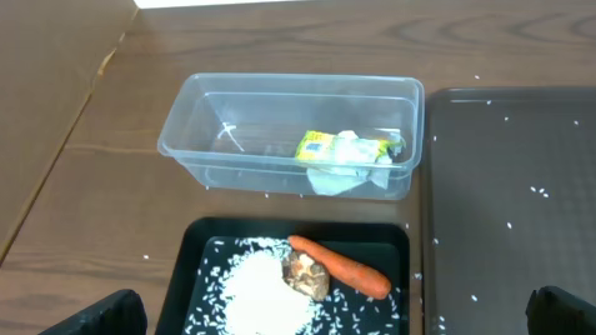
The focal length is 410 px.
Operator: How much reach is still needed along the approach axis to get level with the carrot near 347,270?
Robot: 288 mm.
Operator: How big is the sideways gap from the hand to the carrot near 347,270, and which way?
Robot: 11 mm right.
